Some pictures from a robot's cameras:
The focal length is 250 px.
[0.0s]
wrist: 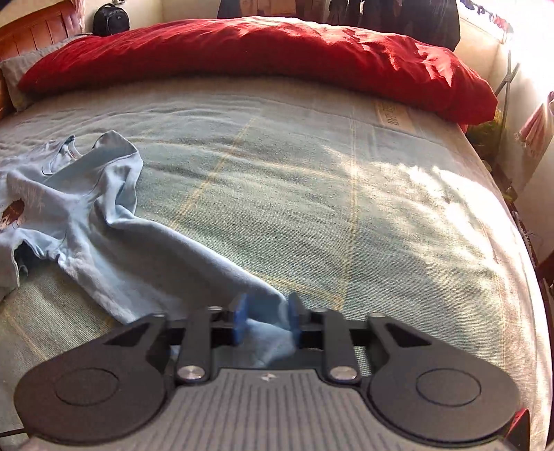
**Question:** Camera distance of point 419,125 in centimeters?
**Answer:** 44.0 centimetres

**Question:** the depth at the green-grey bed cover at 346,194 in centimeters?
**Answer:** 27.7 centimetres

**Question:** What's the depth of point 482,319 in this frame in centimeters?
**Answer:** 18.0 centimetres

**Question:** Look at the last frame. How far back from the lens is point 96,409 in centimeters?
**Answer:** 3.7 centimetres

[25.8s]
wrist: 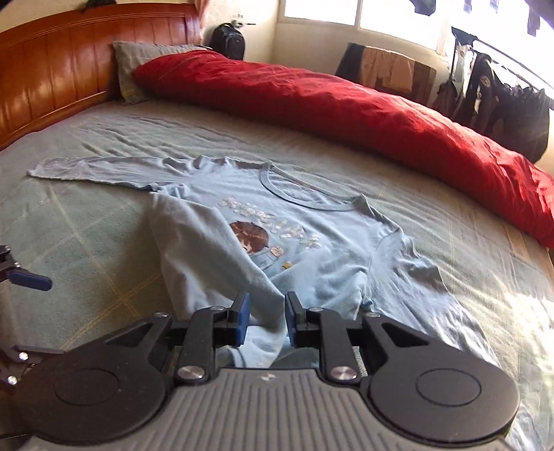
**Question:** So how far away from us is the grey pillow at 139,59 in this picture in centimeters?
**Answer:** 93.7 centimetres

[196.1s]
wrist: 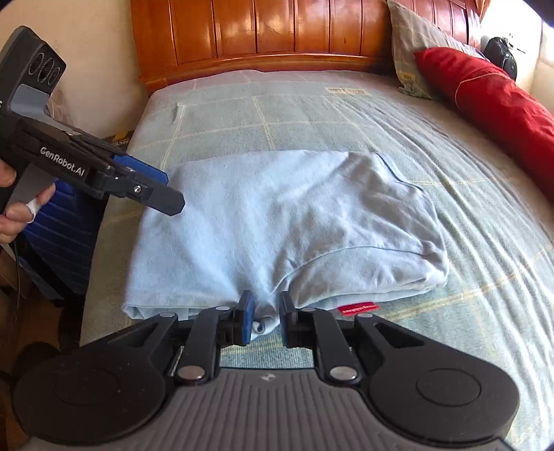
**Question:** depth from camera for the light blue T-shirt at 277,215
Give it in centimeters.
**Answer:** 22.5 centimetres

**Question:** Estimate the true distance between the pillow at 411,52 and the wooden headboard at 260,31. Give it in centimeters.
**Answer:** 51.4 centimetres

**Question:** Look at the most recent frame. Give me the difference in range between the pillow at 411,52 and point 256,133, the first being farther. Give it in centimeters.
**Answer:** 23.9 centimetres

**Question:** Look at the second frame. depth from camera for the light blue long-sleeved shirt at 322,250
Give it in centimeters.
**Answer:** 32.6 centimetres

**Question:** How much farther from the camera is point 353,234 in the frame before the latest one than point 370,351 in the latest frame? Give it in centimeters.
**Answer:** 29.3 centimetres

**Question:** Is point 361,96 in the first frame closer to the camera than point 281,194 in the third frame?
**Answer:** No

